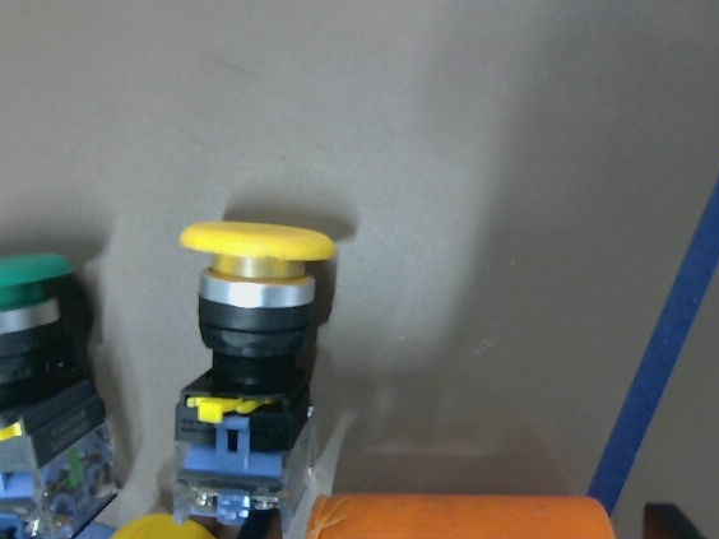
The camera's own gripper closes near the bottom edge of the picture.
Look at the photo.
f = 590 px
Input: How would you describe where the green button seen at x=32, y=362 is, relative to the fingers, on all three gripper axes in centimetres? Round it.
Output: 11cm left, 4cm up and 0cm back
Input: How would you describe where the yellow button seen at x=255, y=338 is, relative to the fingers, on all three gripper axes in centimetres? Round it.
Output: 5cm left, 5cm up and 1cm back
